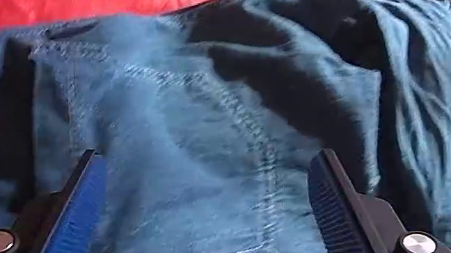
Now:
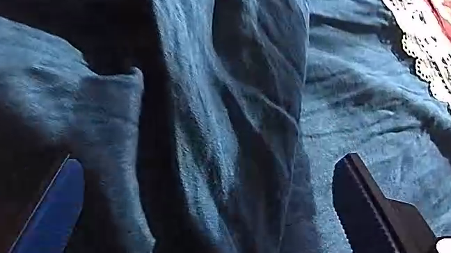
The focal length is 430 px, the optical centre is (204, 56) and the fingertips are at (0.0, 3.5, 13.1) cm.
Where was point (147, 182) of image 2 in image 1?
[380, 138]
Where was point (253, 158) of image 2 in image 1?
[433, 137]
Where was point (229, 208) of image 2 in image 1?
[421, 164]
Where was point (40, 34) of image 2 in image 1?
[319, 40]
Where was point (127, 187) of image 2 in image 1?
[372, 138]
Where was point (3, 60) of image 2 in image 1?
[311, 49]
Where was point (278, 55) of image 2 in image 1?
[445, 81]
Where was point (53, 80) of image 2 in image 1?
[337, 65]
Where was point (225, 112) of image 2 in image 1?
[416, 108]
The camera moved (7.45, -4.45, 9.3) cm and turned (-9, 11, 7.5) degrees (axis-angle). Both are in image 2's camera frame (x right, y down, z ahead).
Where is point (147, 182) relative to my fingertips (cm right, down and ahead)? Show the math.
Same point in image 1: (380, 138)
Lens distortion: too large to triangulate
Depth by eye ≈ 14.3 cm
Right of the camera ≈ -2.0 cm
Down from the camera ≈ 4.3 cm
Offset = (right, down, depth) - fingertips = (-2.0, 4.3, 14.3) - (0.0, 3.5, 13.1) = (-2.0, 0.8, 1.2) cm
Between the fingers? maybe
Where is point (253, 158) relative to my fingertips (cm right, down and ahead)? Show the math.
Same point in image 1: (433, 137)
Lens distortion: noticeable, but triangulation still works here
With the camera's turn undone = (433, 137) rotated by (9, -11, -7.5) degrees = (337, 42)
Shift in y = 42 - 158 = -116 px
Pixels from centre = 42 - 56 = -14 px
Depth = (focal length × move down - pixels from centre × move ahead) / shift = (430 × (-4.45) - (-14) × 9.3) / (-116) = (-1913.5 - (-130.2)) / (-116) = -1783.3 / (-116) = 15.4 cm
Right of the camera = (x - centre x) × depth / focal length = (253 - 204) × 15.4 / 430 = 1.8 cm
Down from the camera = (y - centre y) × depth / focal length = (158 - 56) × 15.4 / 430 = 3.7 cm
Offset = (right, down, depth) - fingertips = (1.8, 3.7, 15.4) - (0.0, 3.5, 13.1) = (1.8, 0.2, 2.3) cm
Between the fingers? no
